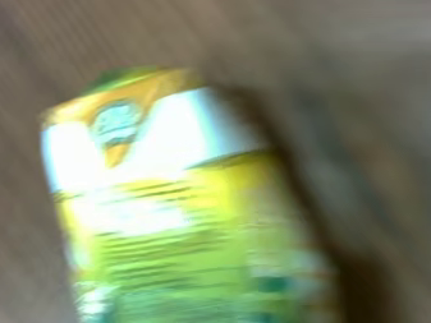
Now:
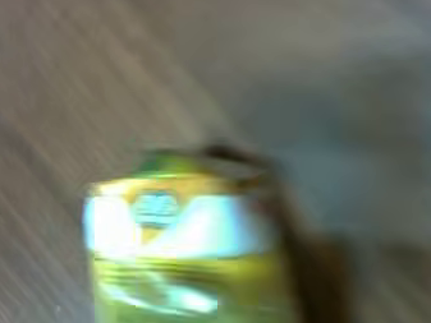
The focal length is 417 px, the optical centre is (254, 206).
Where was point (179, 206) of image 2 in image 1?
moved
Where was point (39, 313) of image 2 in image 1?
[69, 287]
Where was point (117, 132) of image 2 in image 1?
hidden
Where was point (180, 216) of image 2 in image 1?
moved
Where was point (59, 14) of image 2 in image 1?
out of view
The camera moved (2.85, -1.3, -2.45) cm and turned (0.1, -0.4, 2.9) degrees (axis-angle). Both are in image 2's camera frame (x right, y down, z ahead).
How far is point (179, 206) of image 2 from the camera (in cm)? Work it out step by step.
In image 1: it moved, so can't triangulate
Estimated depth ≈ 12.0 cm
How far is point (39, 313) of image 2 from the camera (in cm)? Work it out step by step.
In image 1: (69, 287)
Lens distortion: small
Corrected for the turn = (69, 287) rotated by (-0.1, 0.4, -2.9) degrees = (77, 297)
Parallax in x = 77 − 39 = 38 px
Pixels from centre = 77 − 254 = -177 px
Depth = (focal length × move right − pixels from centre × move ahead) ÷ parallax = (417 × 2.85 − (-177) × (-2.45)) ÷ 38 = (1188.45 − 433.65) ÷ 38 = 754.8 ÷ 38 = 19.9 cm
